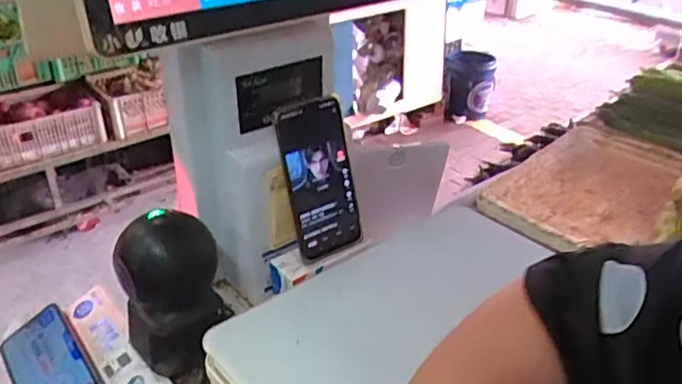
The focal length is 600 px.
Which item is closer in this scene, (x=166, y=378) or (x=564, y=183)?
(x=166, y=378)

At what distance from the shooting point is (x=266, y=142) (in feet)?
1.976

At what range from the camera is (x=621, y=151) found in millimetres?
1118

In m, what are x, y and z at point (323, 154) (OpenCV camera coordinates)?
(-0.017, -0.038, 0.612)

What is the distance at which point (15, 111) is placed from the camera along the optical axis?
243.0 centimetres

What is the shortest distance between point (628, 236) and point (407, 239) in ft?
1.914

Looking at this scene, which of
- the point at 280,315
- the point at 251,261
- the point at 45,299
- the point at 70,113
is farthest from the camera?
the point at 70,113

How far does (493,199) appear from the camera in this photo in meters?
1.064

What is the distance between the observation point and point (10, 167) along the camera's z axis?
2.452m

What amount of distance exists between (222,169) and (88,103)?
84.17 inches

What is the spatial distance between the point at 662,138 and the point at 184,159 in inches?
51.31

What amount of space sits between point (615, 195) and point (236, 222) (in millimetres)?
693

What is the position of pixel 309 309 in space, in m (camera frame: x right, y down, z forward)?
(-0.031, 0.114, 0.586)

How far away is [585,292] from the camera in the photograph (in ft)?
1.058

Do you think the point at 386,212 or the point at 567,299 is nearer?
the point at 567,299

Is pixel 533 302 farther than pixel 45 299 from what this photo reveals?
No

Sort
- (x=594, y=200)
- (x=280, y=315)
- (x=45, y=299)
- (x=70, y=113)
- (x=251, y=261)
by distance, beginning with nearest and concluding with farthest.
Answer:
1. (x=280, y=315)
2. (x=251, y=261)
3. (x=594, y=200)
4. (x=45, y=299)
5. (x=70, y=113)

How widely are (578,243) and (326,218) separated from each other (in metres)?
0.525

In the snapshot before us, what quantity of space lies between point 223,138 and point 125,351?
10.00 inches

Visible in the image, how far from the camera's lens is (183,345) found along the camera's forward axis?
1.957 feet

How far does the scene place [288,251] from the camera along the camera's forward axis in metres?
0.647

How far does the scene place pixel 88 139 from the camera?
2608mm

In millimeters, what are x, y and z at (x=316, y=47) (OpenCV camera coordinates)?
(-25, -147, 614)
